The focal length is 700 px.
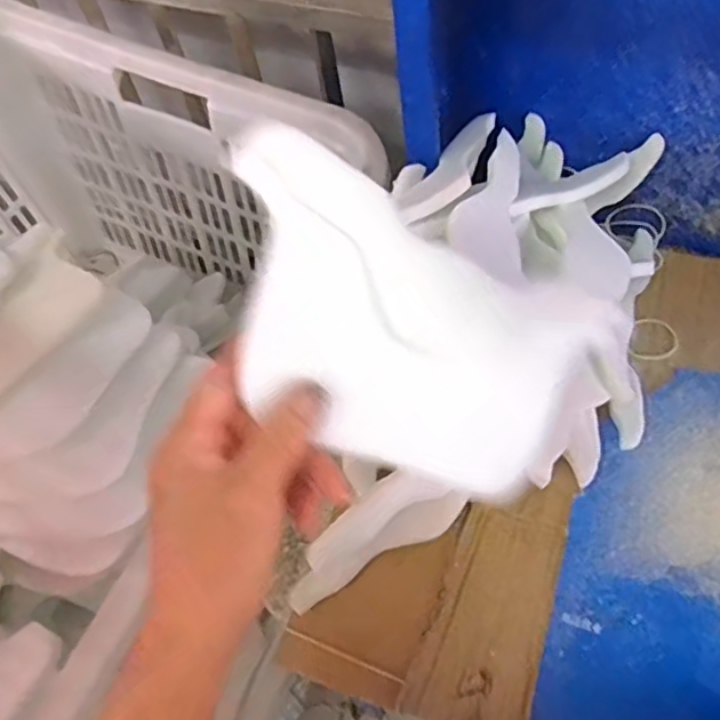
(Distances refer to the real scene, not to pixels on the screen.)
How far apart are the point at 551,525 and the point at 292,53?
64.9 centimetres

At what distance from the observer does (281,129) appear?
0.318 meters

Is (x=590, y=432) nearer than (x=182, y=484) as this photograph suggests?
No

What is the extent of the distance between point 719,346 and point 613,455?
0.159 m

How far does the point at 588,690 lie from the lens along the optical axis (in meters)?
0.482

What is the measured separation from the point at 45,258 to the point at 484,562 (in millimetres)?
445

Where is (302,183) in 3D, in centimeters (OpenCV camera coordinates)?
(-2.7, -8.3, 32.8)

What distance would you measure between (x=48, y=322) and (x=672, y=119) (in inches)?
21.43

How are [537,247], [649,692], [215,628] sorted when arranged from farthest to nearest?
1. [537,247]
2. [649,692]
3. [215,628]

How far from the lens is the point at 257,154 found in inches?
12.57

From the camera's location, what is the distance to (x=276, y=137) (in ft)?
1.045

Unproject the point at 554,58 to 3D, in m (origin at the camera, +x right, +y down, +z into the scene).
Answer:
(0.175, -0.271, 0.611)

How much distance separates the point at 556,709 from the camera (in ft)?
1.571

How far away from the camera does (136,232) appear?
104.2cm

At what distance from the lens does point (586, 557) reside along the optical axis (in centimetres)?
52.6

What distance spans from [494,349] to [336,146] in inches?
15.23

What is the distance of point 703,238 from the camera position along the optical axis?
26.37 inches

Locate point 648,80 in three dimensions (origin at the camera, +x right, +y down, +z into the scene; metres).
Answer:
(0.243, -0.235, 0.569)

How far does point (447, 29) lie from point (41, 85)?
1.671ft

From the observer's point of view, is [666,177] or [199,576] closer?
[199,576]

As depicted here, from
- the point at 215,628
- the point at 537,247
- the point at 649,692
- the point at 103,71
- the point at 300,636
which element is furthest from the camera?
the point at 103,71

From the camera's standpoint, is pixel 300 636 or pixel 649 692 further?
pixel 300 636

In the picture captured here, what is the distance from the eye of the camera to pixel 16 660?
0.478 m
